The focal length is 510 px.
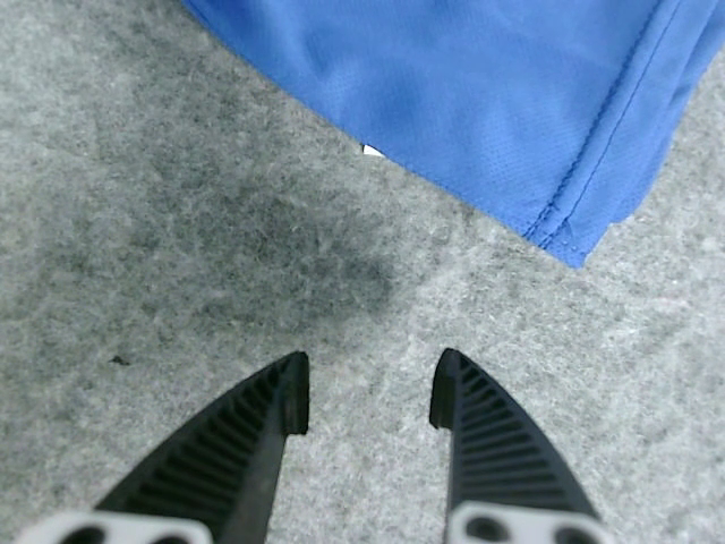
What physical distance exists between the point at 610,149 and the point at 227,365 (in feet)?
0.434

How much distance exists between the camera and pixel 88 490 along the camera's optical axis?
0.147m

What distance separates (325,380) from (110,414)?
0.205 ft

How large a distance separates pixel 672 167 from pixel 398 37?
0.321 feet

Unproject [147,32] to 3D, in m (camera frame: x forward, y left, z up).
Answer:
(0.163, 0.065, 0.074)

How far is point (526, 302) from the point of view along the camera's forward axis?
160 mm

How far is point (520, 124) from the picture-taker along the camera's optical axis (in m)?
0.157

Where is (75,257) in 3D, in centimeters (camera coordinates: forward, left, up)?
(15.4, 8.3, 0.2)

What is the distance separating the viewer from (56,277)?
6.01 inches

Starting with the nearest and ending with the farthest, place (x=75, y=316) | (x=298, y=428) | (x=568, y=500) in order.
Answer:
1. (x=568, y=500)
2. (x=298, y=428)
3. (x=75, y=316)

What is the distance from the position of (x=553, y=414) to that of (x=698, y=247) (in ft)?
0.235

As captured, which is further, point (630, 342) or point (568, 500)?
point (630, 342)

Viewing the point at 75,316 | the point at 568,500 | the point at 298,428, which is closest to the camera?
the point at 568,500

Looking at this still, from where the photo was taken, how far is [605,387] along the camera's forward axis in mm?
159

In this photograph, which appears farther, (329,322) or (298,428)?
(329,322)

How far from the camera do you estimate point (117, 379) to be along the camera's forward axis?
151 millimetres

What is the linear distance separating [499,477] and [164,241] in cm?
11.6

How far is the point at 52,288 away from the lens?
6.00 inches

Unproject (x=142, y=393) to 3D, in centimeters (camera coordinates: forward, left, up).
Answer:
(15.1, 6.2, -3.7)

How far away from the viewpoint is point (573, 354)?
6.28 inches

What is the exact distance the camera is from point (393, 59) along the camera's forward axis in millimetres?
157

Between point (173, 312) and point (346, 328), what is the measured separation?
0.170 feet

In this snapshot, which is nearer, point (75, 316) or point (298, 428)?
point (298, 428)
